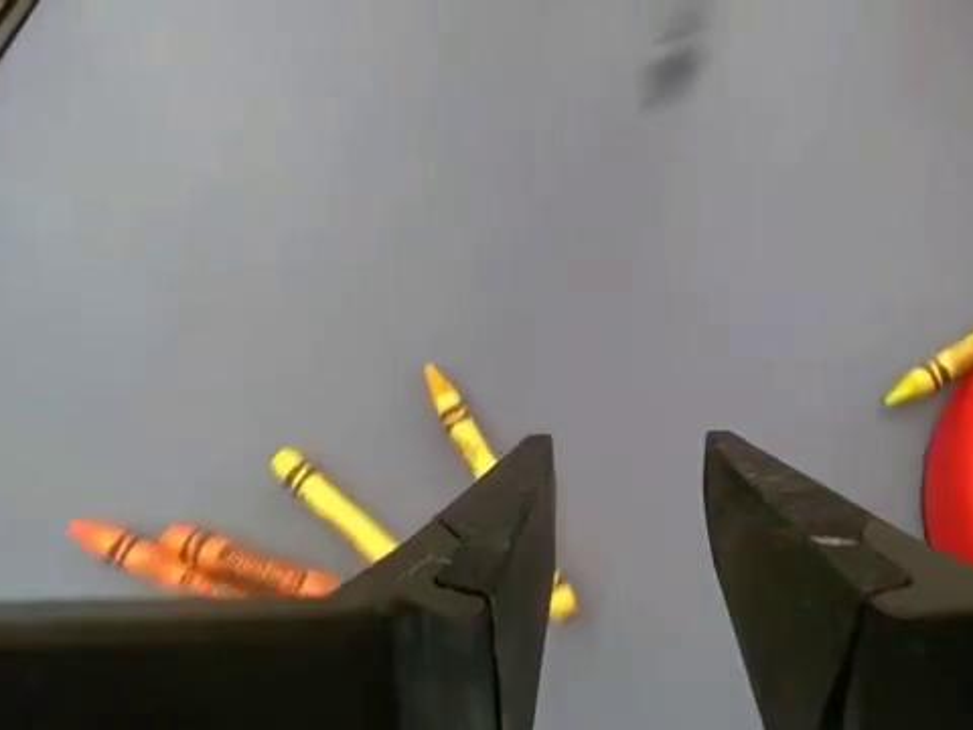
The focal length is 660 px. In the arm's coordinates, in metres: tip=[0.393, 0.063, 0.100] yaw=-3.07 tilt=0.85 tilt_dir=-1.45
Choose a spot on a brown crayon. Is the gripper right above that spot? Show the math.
Brown crayon: pixel (205, 548)
Going straight down, the gripper lands at: (620, 585)
Error right in the picture ≈ -0.125 m
Error up in the picture ≈ 0.009 m
Picture right, in the arm's axes = (cos(yaw), sin(yaw)) = (cos(-3.07), sin(-3.07)) = (-0.997, -0.072)
Picture up, in the arm's axes = (-sin(yaw), cos(yaw)) = (0.072, -0.997)
Move = error right × picture right + error up × picture up = -0.125 × (-0.997, -0.072) + 0.009 × (0.072, -0.997) = (0.125, 0.000) m
Goal = tip + move = (0.393, 0.063) + (0.125, 0.000) = (0.518, 0.063) m
Length of the move = √(0.125² + 0.000²) = 0.125 m
Lined up (within 0.02 m)? 0.125 ≥ 0.02, so no
